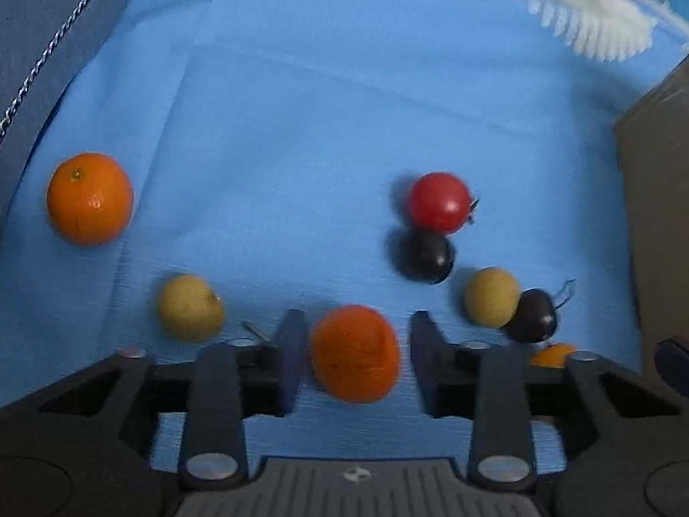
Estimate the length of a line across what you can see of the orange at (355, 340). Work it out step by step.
True size ≈ 3.9 cm
Edge pixels: (355, 305), (355, 403)
Size in the image = 403 - 305 = 98 px
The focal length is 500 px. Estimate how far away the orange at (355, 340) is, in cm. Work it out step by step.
Distance = focal length * true size / size in the image = 500 * 3.9 / 98 = 19.9 cm
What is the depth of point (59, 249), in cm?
19.3
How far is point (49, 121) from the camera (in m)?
0.22
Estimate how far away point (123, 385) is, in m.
0.08
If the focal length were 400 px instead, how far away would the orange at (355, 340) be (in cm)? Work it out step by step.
Distance = focal length * true size / size in the image = 400 * 3.9 / 98 = 15.9 cm
